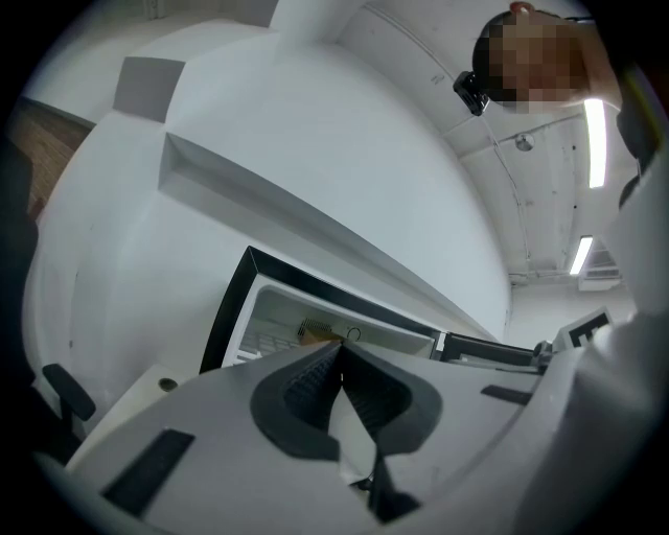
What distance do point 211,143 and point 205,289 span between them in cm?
47.2

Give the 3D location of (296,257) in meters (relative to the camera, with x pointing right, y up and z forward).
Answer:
(-0.153, 0.032, 0.599)

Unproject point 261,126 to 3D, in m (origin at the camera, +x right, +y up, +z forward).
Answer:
(-0.254, 0.478, 0.406)

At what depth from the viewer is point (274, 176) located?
0.43 metres

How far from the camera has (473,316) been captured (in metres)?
1.12

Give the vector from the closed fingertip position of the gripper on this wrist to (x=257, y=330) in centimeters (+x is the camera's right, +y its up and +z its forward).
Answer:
(-19.1, -9.9, 22.2)

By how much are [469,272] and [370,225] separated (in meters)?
1.12

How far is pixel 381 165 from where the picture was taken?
65.0 centimetres

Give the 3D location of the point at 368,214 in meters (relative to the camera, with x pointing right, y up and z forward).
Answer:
(0.126, 0.199, 0.588)

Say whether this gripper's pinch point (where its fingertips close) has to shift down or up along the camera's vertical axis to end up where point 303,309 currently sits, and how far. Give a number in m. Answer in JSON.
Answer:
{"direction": "down", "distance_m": 0.056}

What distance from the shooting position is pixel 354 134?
0.59m

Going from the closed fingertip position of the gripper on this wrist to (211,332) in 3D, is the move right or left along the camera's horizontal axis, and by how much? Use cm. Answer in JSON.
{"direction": "left", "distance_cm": 13.2}

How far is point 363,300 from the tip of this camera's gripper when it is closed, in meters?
0.11

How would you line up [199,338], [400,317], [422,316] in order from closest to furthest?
[400,317] < [199,338] < [422,316]

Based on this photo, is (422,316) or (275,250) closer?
(275,250)

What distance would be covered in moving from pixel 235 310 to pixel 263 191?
1.571 feet

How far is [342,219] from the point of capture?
0.53 meters

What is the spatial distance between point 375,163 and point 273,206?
490 mm

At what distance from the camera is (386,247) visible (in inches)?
24.44

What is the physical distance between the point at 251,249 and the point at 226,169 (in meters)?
0.49

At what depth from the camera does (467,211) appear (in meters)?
1.18

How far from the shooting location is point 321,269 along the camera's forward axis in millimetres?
647

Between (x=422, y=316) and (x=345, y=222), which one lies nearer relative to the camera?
(x=345, y=222)

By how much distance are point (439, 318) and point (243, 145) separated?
1.52 metres

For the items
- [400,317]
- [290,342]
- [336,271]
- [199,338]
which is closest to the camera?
[400,317]

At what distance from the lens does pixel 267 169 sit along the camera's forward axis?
16.49 inches

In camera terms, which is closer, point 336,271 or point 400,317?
point 400,317
